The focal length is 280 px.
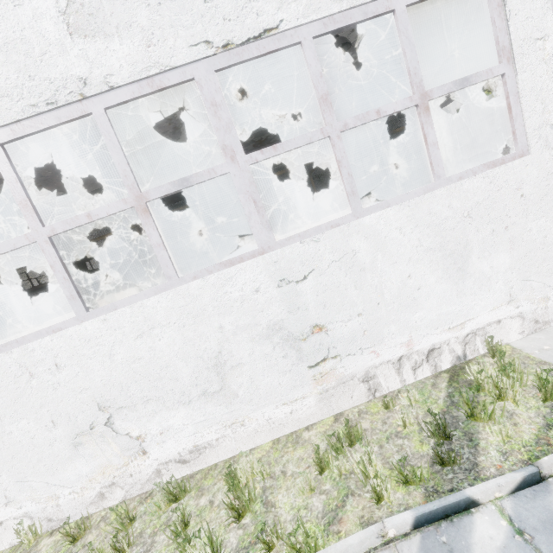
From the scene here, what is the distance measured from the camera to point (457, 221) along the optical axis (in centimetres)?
402

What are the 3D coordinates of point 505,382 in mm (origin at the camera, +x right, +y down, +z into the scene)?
(2857, 1323, 3457)

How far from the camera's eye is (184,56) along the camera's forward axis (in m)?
3.33

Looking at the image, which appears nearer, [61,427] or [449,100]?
[61,427]

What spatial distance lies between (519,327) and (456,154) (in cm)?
2351

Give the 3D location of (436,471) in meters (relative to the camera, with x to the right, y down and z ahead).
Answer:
(1.72, 2.09, 2.97)

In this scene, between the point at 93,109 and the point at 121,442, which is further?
the point at 121,442

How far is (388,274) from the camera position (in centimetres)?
403

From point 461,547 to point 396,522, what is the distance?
20.0 inches

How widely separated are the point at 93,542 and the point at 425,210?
6346 mm

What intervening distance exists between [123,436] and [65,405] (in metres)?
0.90

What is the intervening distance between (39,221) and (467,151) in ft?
108

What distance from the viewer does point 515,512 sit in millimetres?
2414

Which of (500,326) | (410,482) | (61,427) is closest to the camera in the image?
(410,482)

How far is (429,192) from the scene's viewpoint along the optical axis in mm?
3945

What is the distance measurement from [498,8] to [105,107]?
5.25m

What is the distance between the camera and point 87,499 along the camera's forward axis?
407 cm

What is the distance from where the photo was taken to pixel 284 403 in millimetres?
4168

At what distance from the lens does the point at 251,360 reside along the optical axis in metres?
4.01

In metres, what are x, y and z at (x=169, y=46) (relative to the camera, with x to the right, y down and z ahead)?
(-1.27, -2.75, 3.30)

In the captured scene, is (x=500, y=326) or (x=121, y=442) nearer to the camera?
(x=121, y=442)

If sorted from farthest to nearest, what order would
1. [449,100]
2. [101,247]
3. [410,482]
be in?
[101,247] → [449,100] → [410,482]

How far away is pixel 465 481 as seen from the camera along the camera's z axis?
278 cm
